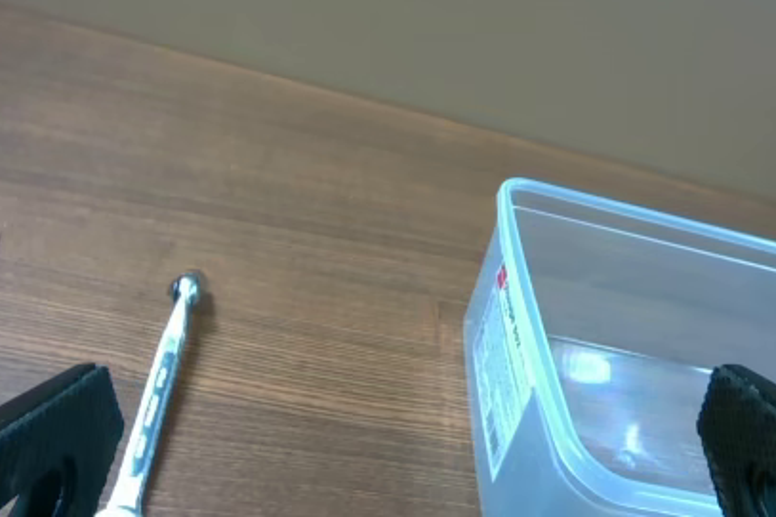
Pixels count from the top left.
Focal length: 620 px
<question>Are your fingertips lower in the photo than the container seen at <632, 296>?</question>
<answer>yes</answer>
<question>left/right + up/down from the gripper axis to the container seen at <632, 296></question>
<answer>right by 13.0 centimeters and down by 15.8 centimeters</answer>
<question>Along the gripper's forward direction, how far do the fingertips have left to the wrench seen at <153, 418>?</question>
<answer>11.3 centimeters</answer>
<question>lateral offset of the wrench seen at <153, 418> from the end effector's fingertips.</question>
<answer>left by 10.8 centimeters</answer>
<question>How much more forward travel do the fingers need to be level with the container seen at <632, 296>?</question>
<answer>23.3 centimeters</answer>
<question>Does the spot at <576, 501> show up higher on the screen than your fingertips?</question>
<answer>no</answer>
